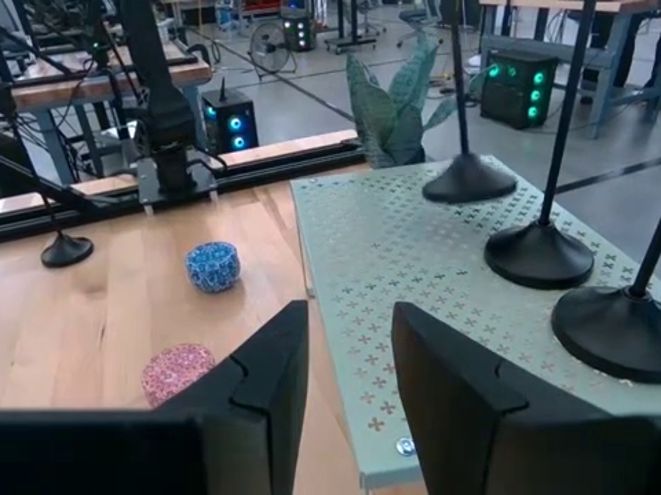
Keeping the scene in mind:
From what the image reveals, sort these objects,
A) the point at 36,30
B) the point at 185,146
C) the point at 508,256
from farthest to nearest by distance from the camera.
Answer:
1. the point at 36,30
2. the point at 185,146
3. the point at 508,256

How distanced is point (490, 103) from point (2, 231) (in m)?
3.580

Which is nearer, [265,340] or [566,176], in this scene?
[265,340]

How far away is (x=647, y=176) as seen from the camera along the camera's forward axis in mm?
2577

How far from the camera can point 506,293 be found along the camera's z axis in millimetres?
287

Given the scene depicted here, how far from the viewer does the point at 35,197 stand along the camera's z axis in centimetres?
75.5

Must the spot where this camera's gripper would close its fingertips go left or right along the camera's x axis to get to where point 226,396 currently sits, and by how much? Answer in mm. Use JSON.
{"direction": "left", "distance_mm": 21}

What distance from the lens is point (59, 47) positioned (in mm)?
2190

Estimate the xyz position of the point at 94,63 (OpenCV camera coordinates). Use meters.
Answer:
(-1.019, -0.792, 1.871)

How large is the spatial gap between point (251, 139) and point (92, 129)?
1.290 m

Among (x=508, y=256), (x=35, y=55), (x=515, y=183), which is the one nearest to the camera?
(x=508, y=256)

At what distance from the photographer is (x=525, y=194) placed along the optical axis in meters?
0.393

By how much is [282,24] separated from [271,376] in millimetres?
6292

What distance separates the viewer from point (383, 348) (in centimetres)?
25.1

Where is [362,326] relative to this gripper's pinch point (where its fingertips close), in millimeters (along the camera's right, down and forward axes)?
(13, 29, 157)

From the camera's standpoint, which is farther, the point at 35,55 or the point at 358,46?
the point at 358,46

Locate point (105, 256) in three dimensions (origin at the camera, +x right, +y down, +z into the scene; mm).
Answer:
(-314, 12, 609)

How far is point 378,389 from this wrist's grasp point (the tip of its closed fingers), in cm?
13.1

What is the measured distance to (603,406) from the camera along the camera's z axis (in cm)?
21.4

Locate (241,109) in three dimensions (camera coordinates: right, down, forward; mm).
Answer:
(-542, -841, 2689)

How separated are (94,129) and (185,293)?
322.6cm

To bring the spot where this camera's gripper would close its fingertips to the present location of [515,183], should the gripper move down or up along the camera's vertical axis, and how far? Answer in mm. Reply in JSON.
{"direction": "up", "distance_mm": 75}

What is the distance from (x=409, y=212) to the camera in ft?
1.262

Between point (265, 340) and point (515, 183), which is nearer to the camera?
point (265, 340)

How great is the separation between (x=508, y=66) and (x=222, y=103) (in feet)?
6.984

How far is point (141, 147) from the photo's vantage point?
0.723 m

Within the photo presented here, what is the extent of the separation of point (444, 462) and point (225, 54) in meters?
6.094
